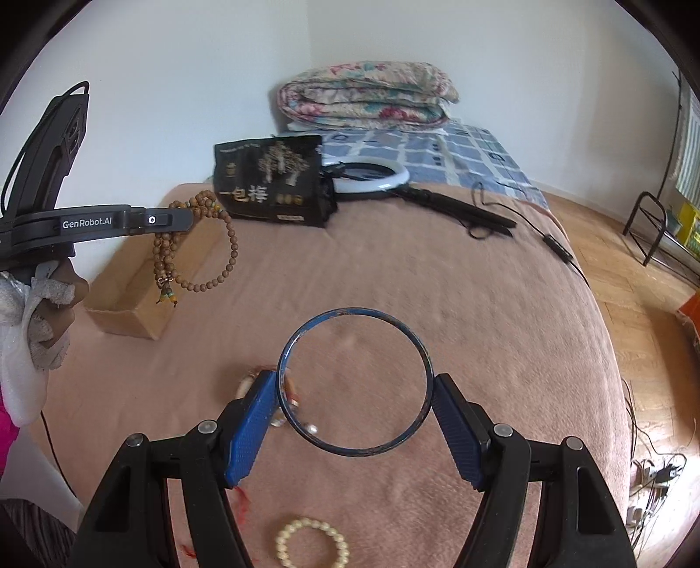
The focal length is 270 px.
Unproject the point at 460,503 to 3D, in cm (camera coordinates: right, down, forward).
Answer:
(9.1, 16.7, 16.4)

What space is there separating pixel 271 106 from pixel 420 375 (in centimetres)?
123.6

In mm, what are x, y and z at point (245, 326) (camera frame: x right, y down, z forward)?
(-125, 27, 299)

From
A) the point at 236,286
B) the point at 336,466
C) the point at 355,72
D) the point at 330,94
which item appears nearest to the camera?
the point at 336,466

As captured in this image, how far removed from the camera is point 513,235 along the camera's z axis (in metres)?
0.40

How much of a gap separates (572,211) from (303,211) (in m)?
1.66

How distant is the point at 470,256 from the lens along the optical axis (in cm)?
36.5

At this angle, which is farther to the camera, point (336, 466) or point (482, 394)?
point (482, 394)

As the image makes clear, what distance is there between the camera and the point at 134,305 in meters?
0.33

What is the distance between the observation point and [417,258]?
14.43 inches

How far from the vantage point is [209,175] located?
738 mm

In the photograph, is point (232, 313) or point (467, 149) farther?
point (467, 149)

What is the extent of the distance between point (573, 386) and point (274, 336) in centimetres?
34.8

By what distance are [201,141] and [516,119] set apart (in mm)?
1555

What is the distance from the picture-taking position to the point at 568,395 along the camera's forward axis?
8.31 inches

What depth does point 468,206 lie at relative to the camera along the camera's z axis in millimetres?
417

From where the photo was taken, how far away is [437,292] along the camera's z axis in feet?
1.05

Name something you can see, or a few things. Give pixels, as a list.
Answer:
- ring light [372, 177]
- cream bead bracelet [311, 544]
- blue bangle [354, 381]
